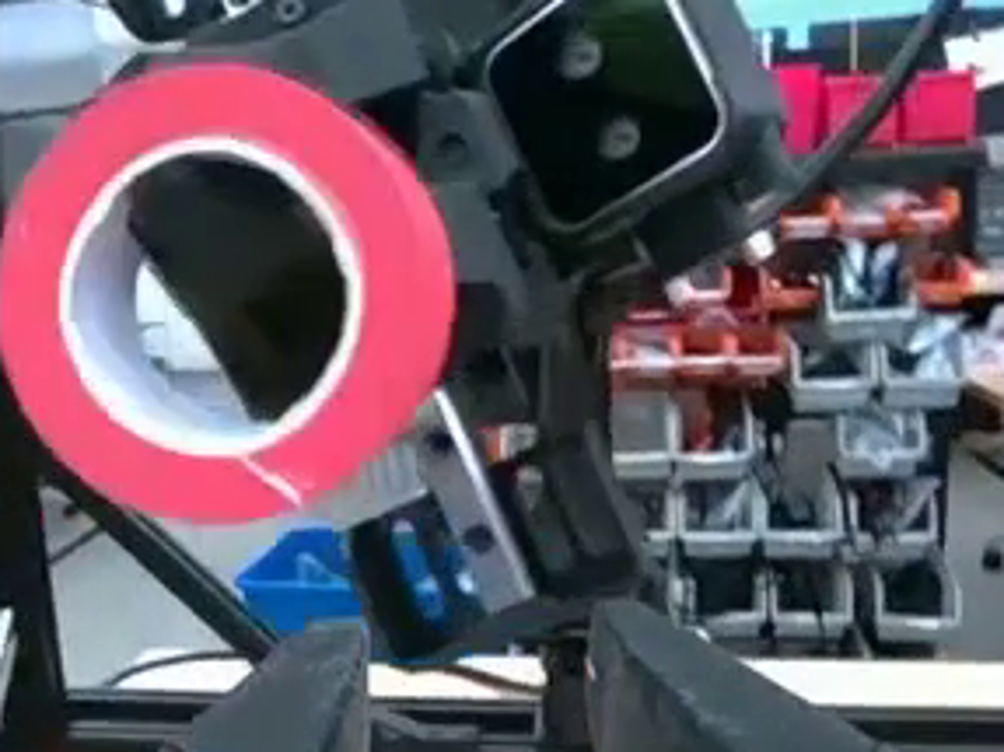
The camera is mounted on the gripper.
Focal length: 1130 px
To fit around the red tape roll at (x=201, y=466), the fingers should spread 6.4 centimeters.
